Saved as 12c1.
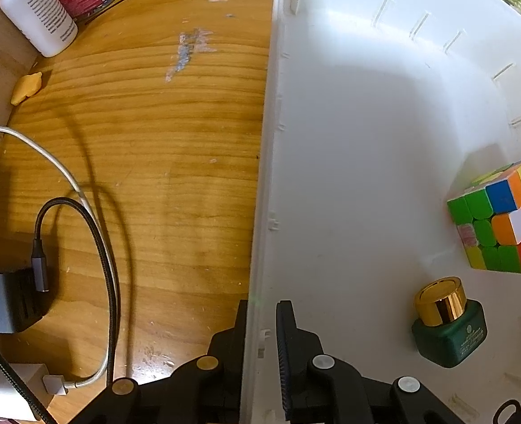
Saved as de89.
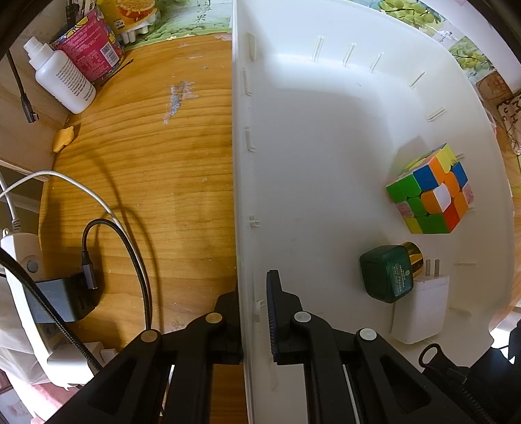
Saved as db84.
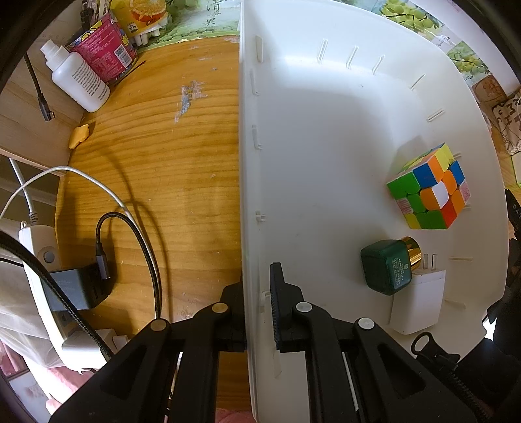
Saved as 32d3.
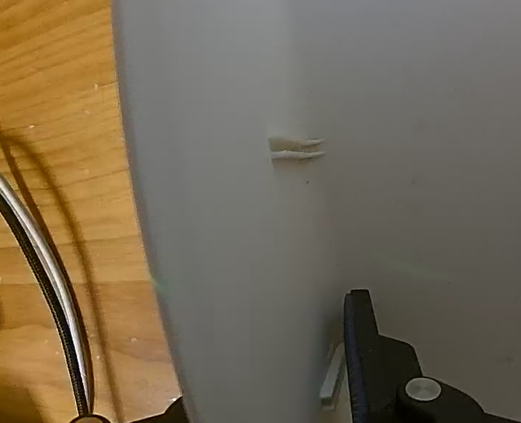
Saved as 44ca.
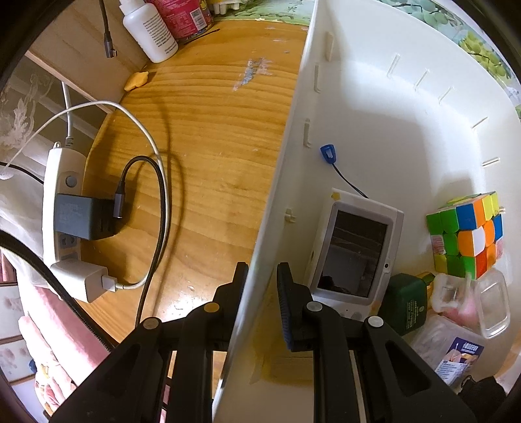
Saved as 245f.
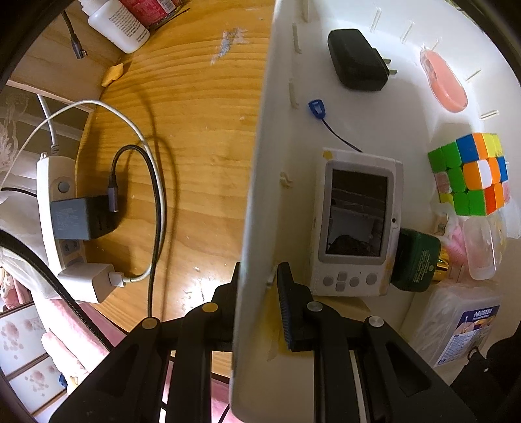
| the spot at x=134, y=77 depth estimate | 328 millimetres |
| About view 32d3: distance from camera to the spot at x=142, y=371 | 328 millimetres |
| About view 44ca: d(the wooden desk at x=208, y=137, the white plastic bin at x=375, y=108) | 334 millimetres |
